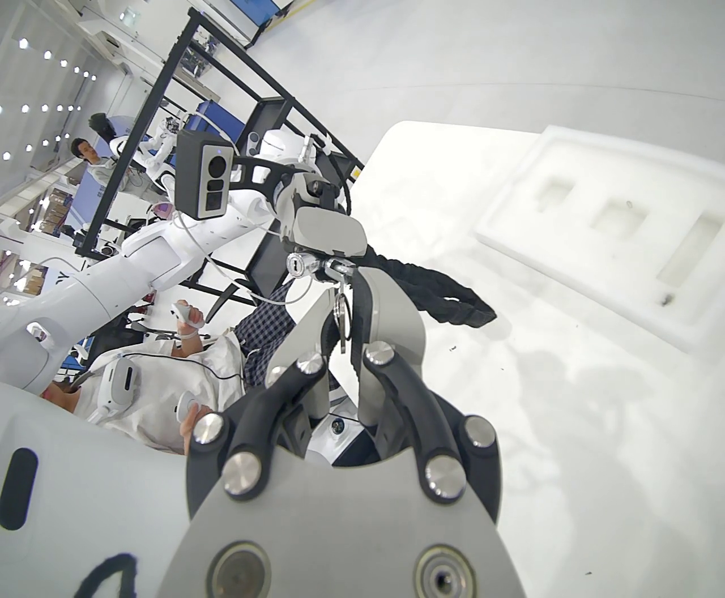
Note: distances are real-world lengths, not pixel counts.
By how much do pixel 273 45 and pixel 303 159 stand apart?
17.480ft

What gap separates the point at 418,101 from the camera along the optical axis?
5.116ft

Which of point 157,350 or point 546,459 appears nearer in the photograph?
point 546,459

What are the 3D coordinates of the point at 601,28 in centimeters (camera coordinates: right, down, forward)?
(106.1, -110.6, 97.3)

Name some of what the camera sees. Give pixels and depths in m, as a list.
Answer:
- white foam tray (566, 148): 0.384 m
- keyhole (294, 264): 0.201 m

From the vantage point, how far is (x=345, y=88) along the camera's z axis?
7.116 feet

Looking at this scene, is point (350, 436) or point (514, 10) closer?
point (350, 436)

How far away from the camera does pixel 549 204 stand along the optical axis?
38.5 cm

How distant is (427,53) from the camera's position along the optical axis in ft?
5.343

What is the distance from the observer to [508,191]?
1.401 feet

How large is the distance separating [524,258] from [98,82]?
6986 mm

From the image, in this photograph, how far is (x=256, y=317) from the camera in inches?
36.22

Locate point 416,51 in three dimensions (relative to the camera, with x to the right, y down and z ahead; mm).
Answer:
(429, -1575, 1704)

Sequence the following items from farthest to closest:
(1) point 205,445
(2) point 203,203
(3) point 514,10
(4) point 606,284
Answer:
(3) point 514,10
(4) point 606,284
(2) point 203,203
(1) point 205,445

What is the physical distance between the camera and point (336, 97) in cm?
222.0

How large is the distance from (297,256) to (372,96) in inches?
84.91

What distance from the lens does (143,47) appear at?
432.2 cm

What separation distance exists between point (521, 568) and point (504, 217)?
48.1cm
